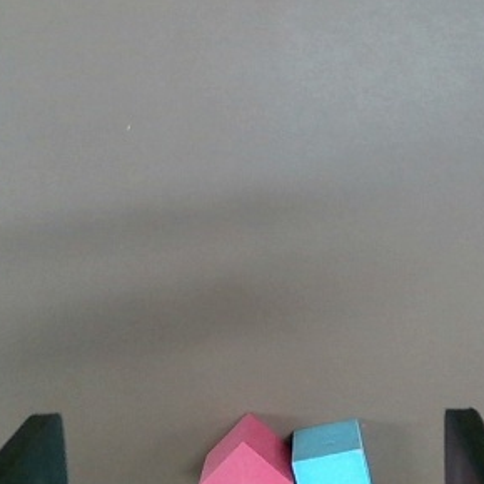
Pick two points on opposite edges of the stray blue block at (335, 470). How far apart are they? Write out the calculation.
Real size: about 6.5 cm
Edge pixels: (294, 478), (368, 465)
Size in the image = sqrt((368 - 294)^2 + (478 - 465)^2) = 75 px
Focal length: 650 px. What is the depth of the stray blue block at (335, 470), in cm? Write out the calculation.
Distance from the camera = focal length * real size / size in the image = 650 * 6.5 / 75 = 56.3 cm
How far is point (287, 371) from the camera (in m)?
0.602
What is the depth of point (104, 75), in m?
0.577
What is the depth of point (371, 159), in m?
0.583
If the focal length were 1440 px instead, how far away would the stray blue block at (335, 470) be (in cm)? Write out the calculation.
Distance from the camera = focal length * real size / size in the image = 1440 * 6.5 / 75 = 124.8 cm
